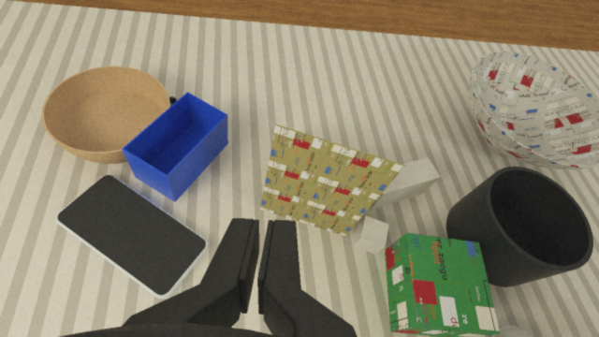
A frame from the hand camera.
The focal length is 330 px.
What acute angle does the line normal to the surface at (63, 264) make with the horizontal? Roughly 90°.
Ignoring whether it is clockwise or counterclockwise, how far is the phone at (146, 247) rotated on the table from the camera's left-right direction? Roughly 31°.
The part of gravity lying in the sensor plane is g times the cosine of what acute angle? Roughly 57°.
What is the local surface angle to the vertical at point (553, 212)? Roughly 1°.
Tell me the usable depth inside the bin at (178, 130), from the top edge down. Roughly 6 cm.
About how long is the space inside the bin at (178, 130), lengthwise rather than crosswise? Roughly 10 cm.
